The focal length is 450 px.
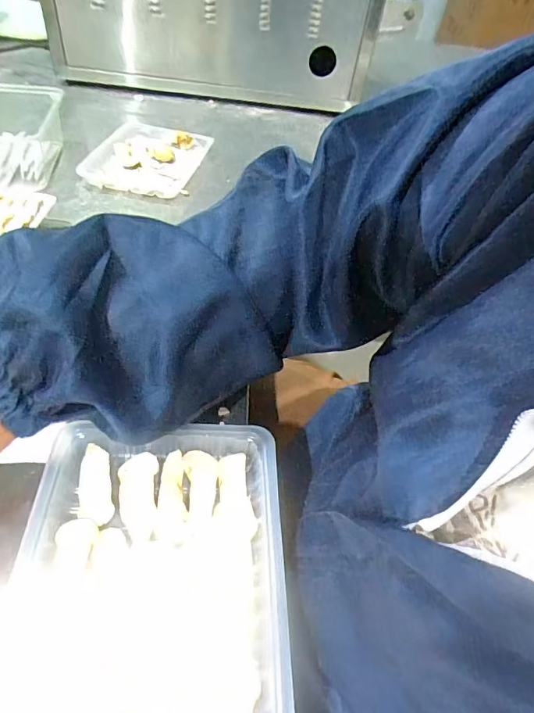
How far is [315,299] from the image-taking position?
0.275m

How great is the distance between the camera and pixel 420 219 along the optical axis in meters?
0.234

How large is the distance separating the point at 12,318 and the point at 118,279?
0.054 m

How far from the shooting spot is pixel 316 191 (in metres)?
0.250

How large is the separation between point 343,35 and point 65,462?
812 millimetres

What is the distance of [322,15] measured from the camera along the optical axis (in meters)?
0.712

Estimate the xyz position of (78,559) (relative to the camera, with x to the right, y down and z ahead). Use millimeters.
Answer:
(-108, 116, 255)

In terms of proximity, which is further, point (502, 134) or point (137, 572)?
point (137, 572)

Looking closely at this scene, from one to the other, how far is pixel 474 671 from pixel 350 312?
18.6 cm

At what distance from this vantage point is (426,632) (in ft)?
0.577

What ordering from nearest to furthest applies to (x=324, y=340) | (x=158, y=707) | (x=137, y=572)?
(x=158, y=707) → (x=137, y=572) → (x=324, y=340)

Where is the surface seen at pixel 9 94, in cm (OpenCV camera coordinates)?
(-33.8, -34.3, 58.6)

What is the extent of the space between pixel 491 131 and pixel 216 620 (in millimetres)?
288

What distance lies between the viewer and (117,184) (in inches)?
21.94

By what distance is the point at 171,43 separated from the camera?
738 millimetres

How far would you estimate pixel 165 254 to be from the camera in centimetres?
24.6

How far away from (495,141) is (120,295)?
0.194 metres

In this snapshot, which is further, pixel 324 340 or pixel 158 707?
pixel 324 340

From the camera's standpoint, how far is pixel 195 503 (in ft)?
0.948

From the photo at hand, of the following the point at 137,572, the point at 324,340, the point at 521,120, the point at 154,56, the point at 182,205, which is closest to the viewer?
the point at 521,120

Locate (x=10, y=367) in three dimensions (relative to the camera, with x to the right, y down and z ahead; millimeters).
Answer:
(-115, 5, 200)

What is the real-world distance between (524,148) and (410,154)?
0.171 feet

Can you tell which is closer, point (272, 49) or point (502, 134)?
point (502, 134)
